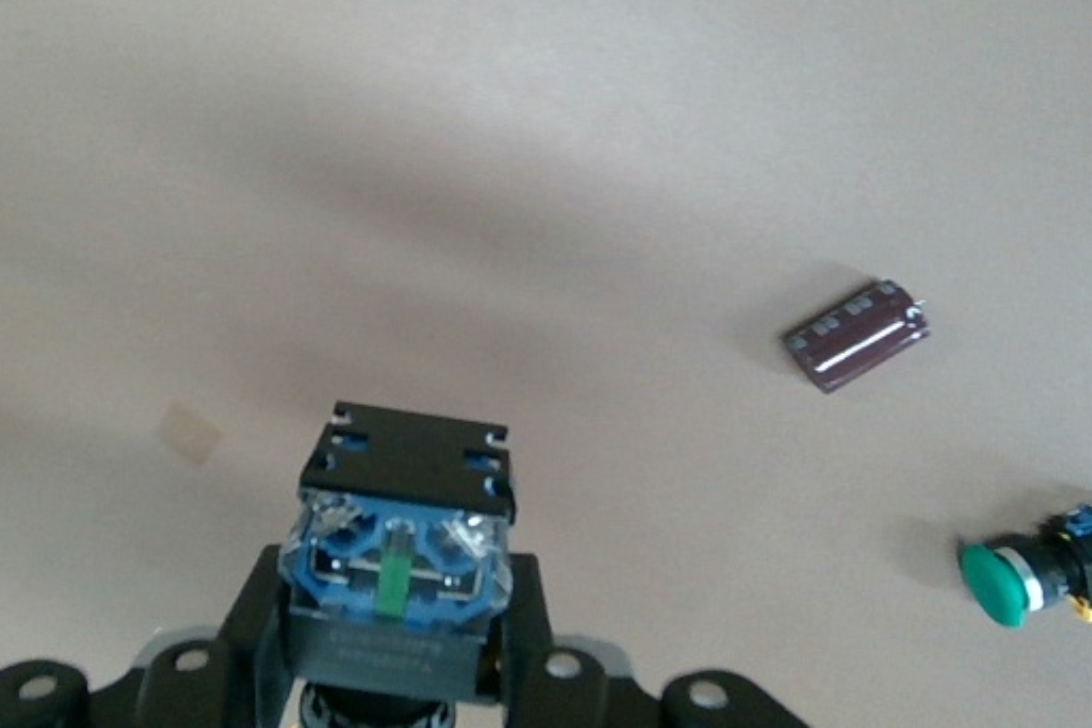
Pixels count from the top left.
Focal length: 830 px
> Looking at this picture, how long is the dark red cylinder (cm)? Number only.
5.6
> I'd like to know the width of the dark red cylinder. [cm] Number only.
3.3
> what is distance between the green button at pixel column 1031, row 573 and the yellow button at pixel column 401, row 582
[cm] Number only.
37.2
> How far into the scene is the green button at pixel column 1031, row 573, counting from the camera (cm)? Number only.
37.2
